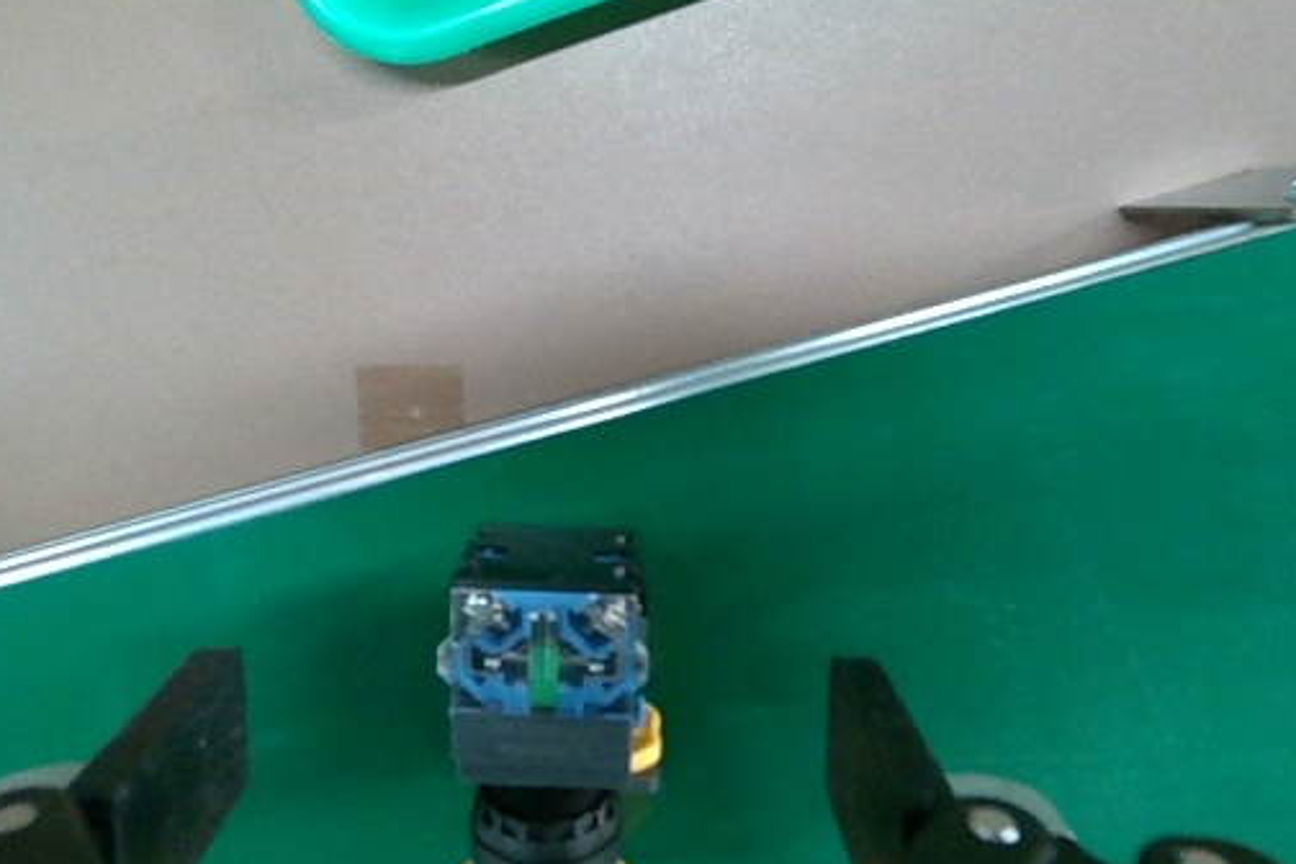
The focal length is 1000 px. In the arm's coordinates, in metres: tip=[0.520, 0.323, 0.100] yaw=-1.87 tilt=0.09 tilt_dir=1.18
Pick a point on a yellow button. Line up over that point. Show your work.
Yellow button: pixel (549, 716)
Where the gripper would land: (545, 682)
Offset right in the picture ≈ 0.003 m
Offset up in the picture ≈ 0.002 m
Picture right, in the arm's axes = (cos(yaw), sin(yaw)) = (cos(-1.87), sin(-1.87)) = (-0.295, -0.956)
Picture up, in the arm's axes = (-sin(yaw), cos(yaw)) = (0.956, -0.295)
Move = offset right * picture right + offset up * picture up = 0.003 * (-0.295, -0.956) + 0.002 * (0.956, -0.295) = (0.001, -0.003) m
Target = tip + move = (0.520, 0.323) + (0.001, -0.003) = (0.521, 0.320) m
Length of the move = sqrt(0.001^2 + (-0.003)^2) = 0.003 m
Lined up before the move (within 0.02 m)? 0.003 < 0.02, so yes
